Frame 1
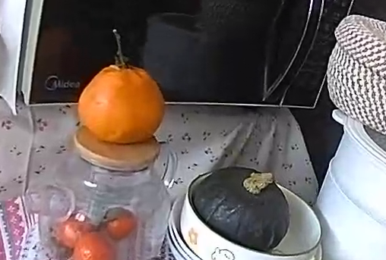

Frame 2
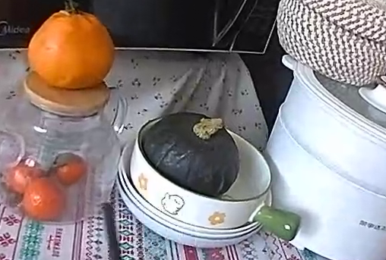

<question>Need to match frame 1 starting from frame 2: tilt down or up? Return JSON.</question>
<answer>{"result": "up"}</answer>
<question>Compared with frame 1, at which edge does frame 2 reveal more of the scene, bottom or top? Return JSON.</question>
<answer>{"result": "bottom"}</answer>
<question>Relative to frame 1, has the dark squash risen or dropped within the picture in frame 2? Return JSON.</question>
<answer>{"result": "risen"}</answer>
